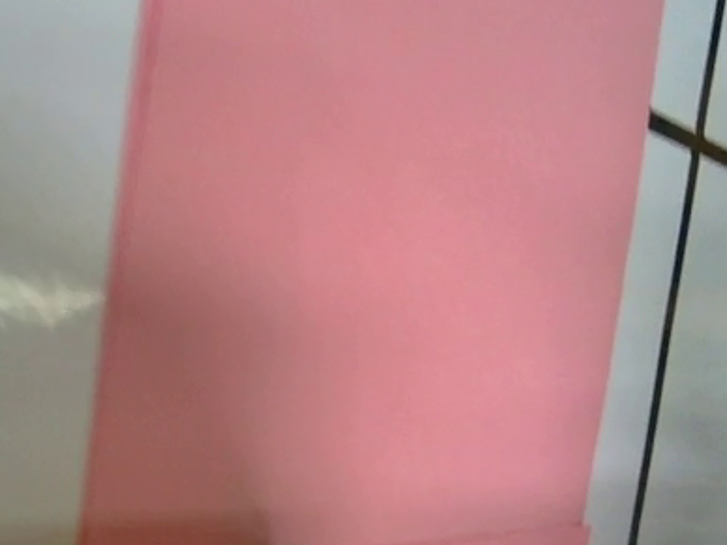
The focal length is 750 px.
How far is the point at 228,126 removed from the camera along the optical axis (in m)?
0.084

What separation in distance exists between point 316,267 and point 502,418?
47 mm

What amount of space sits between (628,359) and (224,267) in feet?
0.304

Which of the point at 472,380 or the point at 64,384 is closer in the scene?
the point at 64,384

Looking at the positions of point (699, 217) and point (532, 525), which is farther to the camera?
point (699, 217)

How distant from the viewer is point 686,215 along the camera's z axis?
0.517 feet

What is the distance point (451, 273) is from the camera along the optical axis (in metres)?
0.111

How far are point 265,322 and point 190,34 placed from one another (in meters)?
0.034

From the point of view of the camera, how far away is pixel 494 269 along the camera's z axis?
0.118m

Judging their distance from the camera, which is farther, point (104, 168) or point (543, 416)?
point (543, 416)

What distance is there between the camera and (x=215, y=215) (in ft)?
0.274

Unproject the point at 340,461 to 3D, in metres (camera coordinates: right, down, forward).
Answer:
(-0.003, 0.025, 0.098)

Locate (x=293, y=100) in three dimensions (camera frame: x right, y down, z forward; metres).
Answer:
(-0.008, -0.020, 0.090)

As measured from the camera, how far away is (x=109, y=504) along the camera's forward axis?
0.250ft

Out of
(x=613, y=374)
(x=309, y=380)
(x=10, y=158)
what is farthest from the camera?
(x=613, y=374)

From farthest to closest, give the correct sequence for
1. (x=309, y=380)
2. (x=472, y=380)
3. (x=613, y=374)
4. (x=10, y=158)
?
(x=613, y=374) > (x=472, y=380) > (x=309, y=380) > (x=10, y=158)

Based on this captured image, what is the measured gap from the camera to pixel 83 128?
73 mm

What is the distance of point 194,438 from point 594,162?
8.6cm

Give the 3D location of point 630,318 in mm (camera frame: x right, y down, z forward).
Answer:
(50, 9, 147)

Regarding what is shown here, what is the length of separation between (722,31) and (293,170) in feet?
0.366

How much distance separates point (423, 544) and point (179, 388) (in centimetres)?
5.0

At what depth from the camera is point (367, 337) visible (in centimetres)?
10.1

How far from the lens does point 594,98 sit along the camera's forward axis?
0.436 ft
